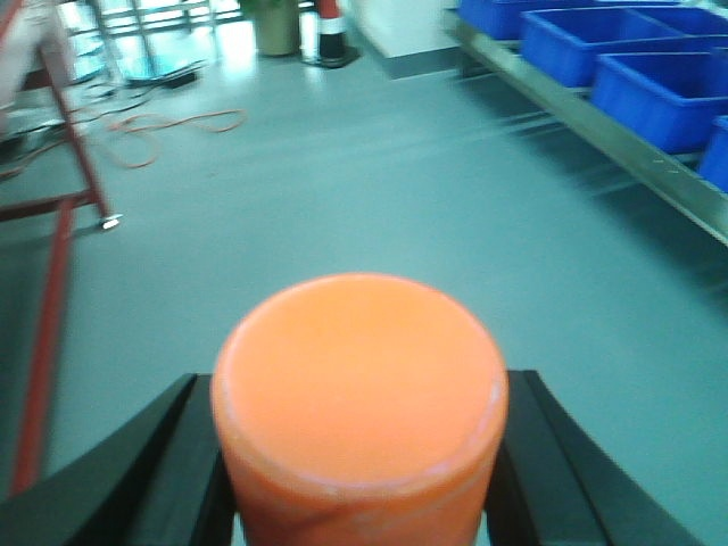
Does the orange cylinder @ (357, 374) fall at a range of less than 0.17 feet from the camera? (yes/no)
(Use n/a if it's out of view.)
no
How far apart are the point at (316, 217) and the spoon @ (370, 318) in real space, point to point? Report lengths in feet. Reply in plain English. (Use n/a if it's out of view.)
n/a
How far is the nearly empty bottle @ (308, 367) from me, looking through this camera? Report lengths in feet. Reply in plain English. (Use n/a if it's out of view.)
n/a
